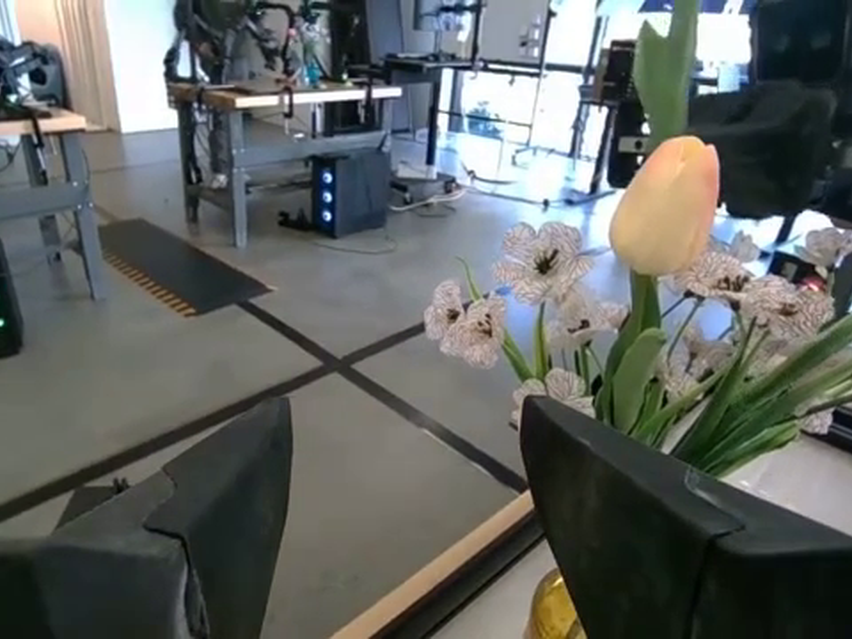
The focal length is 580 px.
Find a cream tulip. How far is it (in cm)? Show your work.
Pixel: (670, 203)
Opposite edges: (638, 272), (703, 144)
Size in pixels = sqrt((703 - 638)**2 + (272 - 144)**2) = 144 px
Physical size ~ 4.7 cm
Distance = focal length * physical size / size in pixels = 580 * 4.7 / 144 = 18.9 cm
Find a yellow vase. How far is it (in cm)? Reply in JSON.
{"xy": [547, 611], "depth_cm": 36.3}
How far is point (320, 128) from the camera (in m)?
3.510
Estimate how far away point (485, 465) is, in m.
1.805
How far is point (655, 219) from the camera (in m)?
0.196
